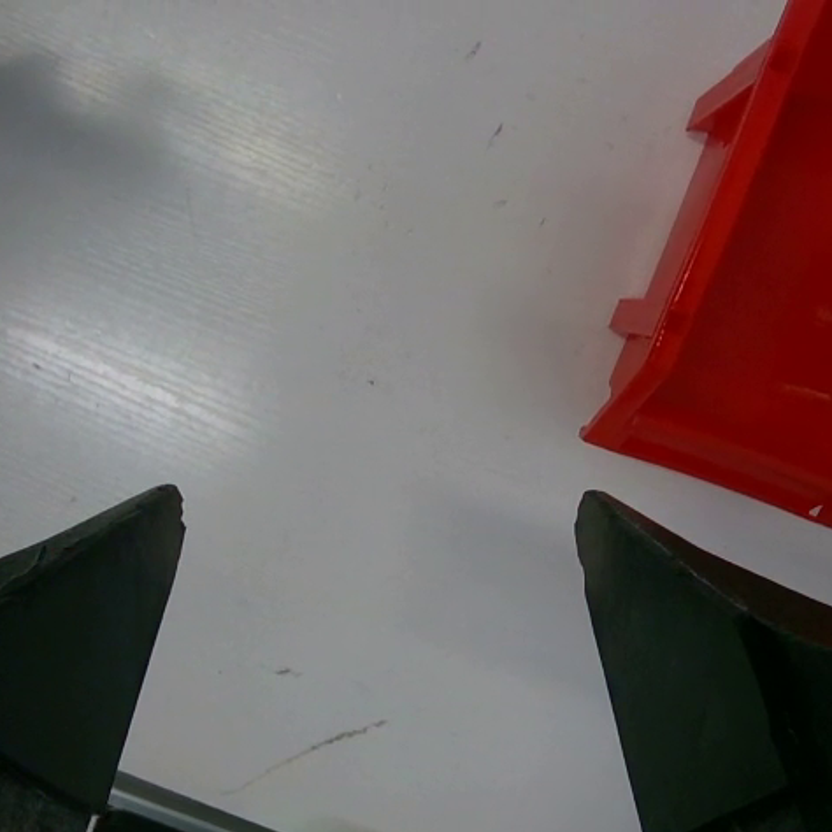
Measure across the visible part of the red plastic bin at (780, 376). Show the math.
Real span ≈ 17.4 cm
Edges: (766, 44), (766, 501)
Span in pixels = 501 − 44 = 457 px
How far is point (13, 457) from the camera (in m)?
0.342
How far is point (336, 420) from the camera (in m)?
0.329
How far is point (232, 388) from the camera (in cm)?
32.9
